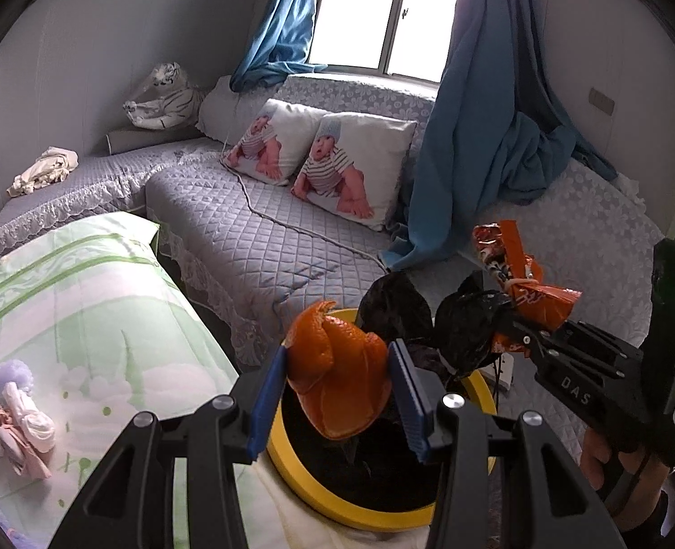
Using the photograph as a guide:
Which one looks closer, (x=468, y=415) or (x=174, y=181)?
(x=468, y=415)

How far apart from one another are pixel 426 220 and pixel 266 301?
486 millimetres

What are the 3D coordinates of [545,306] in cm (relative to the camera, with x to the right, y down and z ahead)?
(13.9, 2.0, 14.6)

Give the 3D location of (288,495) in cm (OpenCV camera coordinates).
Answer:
(-3.9, 17.4, 16.6)

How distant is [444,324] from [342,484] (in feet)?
0.566

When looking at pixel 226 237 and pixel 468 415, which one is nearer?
pixel 468 415

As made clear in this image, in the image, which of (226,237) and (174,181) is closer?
(226,237)

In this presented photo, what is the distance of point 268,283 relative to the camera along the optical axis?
0.552 meters

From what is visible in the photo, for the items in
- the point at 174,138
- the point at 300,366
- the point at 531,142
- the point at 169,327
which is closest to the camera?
the point at 300,366

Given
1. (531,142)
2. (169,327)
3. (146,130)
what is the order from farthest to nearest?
(146,130) → (531,142) → (169,327)

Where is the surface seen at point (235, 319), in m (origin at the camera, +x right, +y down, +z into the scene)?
(-0.233, 0.102, 0.596)

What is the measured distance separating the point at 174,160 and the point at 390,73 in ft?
4.188

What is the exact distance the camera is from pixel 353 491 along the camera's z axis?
19.8 cm

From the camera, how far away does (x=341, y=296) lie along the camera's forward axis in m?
0.541

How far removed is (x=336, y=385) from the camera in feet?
0.352

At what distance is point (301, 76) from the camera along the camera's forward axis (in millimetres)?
1169

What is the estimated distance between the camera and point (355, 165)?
838 mm

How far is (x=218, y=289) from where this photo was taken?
2.096 feet

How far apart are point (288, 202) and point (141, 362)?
770 mm

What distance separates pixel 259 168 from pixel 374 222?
527 millimetres

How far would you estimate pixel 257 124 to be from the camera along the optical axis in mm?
1066

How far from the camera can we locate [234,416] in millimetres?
69

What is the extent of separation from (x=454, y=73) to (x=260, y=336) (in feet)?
3.268
